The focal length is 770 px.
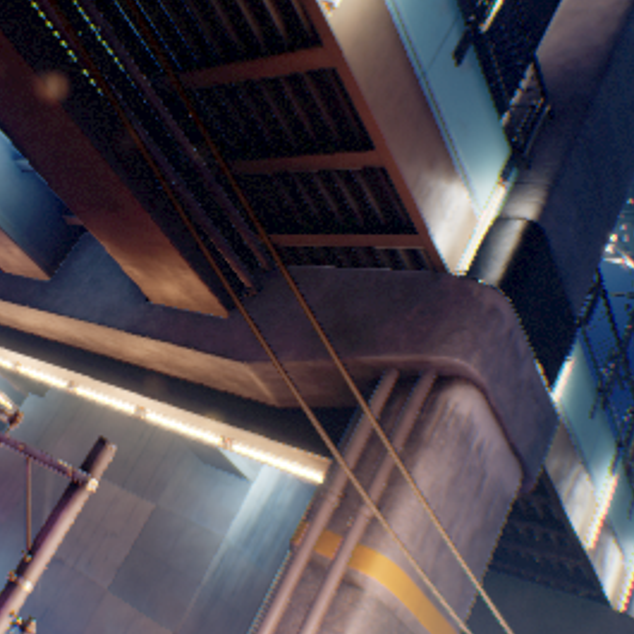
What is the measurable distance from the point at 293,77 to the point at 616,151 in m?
7.44

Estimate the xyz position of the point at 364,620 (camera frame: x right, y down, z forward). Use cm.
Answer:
(51, 388, 1042)

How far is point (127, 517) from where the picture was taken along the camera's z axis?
2492cm

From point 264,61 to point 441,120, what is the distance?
2921 mm

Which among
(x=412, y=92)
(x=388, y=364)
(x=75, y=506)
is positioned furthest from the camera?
(x=388, y=364)

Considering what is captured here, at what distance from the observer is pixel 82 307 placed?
50.6 feet

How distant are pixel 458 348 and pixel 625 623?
13864 millimetres

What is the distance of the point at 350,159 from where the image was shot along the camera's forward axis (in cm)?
1091

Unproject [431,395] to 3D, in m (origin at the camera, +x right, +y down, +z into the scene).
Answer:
(1.53, 1.11, 11.73)

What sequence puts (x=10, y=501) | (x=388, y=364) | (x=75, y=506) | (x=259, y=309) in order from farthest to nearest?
(x=10, y=501) → (x=259, y=309) → (x=388, y=364) → (x=75, y=506)

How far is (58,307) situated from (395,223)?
25.0ft

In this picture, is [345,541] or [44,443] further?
[44,443]

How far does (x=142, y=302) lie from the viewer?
1474 cm

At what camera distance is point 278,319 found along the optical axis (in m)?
13.0

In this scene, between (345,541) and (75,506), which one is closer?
(75,506)

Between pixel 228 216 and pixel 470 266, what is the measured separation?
12.7 feet

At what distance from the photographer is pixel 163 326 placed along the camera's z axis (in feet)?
46.1

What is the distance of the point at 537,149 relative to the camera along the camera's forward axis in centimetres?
1387

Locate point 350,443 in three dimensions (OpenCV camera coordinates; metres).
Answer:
(0.39, 1.80, 11.44)

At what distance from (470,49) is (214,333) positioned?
19.8ft

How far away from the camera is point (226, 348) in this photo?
1311 cm

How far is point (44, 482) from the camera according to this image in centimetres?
2734
